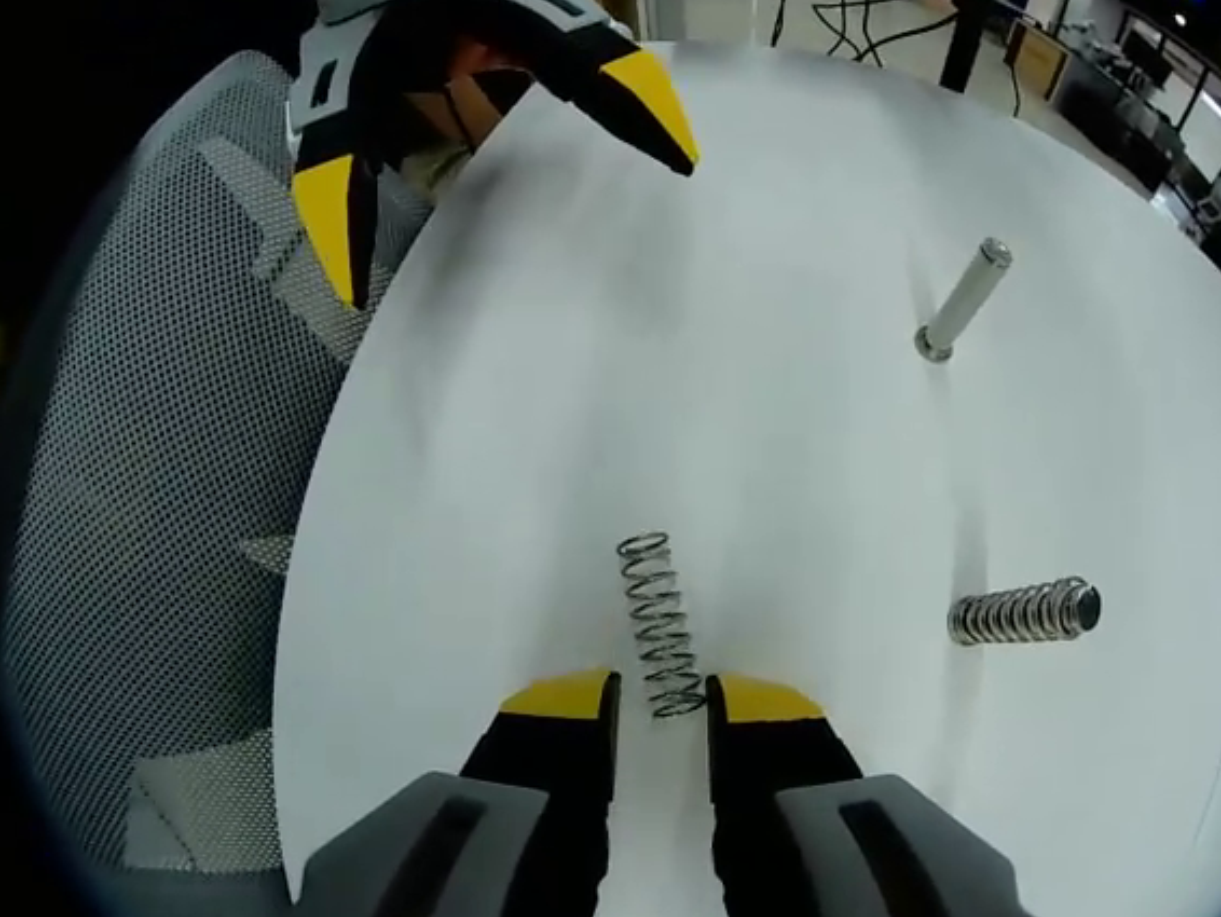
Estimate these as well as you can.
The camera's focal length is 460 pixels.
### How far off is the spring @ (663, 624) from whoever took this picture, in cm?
Along the camera's viewing axis, the spring @ (663, 624) is 13.0 centimeters out.

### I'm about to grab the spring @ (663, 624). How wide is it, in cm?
The width of the spring @ (663, 624) is 1.5 centimeters.

